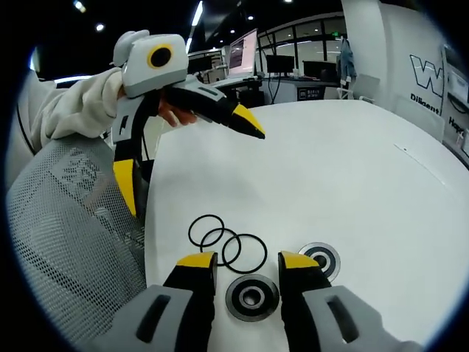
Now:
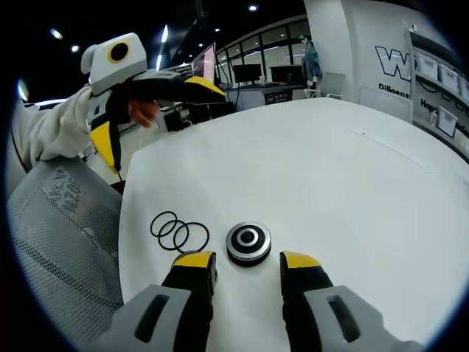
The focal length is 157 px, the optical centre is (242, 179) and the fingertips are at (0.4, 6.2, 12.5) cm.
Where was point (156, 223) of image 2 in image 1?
[197, 228]
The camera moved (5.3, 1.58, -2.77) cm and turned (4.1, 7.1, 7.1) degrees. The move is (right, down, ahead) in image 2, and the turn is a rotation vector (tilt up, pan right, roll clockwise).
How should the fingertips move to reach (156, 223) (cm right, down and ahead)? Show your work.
In image 1: (197, 228)
Lens distortion: too large to triangulate
Estimated depth ≈ 18.6 cm
Right of the camera ≈ -11.9 cm
Down from the camera ≈ 6.1 cm
Offset = (right, down, depth) − fingertips = (-11.9, 6.1, 18.6) − (0.4, 6.2, 12.5) = (-12.3, -0.1, 6.1) cm
Between the fingers? no
